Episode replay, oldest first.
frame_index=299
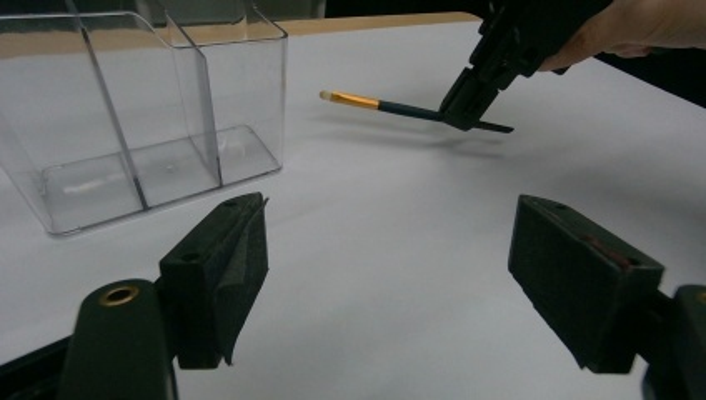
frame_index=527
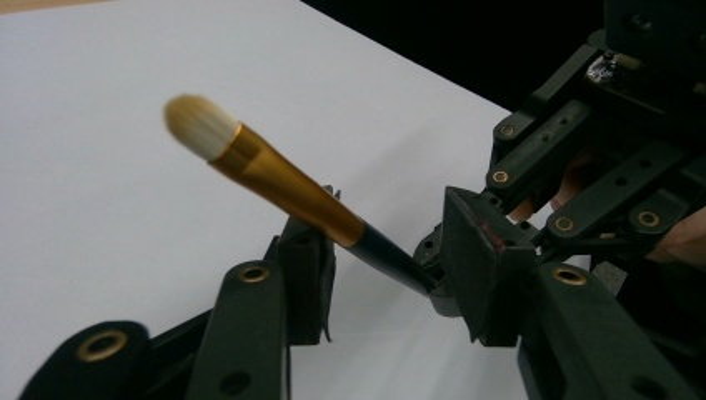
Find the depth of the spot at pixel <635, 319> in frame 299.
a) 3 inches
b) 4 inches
a)
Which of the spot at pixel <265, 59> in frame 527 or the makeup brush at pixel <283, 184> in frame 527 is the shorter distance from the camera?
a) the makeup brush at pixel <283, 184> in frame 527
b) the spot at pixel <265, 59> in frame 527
a)
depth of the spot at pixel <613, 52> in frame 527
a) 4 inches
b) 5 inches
b)
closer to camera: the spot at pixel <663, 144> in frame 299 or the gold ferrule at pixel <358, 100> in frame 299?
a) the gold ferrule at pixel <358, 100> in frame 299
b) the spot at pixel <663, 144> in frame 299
a)
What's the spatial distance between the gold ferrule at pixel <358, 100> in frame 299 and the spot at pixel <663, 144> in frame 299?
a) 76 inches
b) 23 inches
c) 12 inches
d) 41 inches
c)
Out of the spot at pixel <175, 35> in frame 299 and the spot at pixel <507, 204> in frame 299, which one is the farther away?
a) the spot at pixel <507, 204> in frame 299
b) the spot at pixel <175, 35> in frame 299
a)
